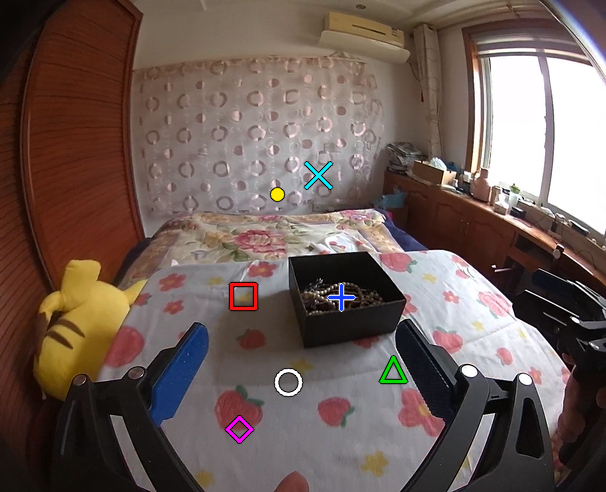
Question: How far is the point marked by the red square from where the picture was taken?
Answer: I'd estimate 13.7 inches.

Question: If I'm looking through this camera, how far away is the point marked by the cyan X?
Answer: Maybe 81.9 inches.

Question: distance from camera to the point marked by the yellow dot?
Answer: The camera is 82.4 inches from the point marked by the yellow dot.

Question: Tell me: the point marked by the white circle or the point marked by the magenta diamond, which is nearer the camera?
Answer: Should be the point marked by the magenta diamond.

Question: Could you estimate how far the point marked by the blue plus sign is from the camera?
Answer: It's 12.2 inches away.

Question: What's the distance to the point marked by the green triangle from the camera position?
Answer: Around 9.2 inches.

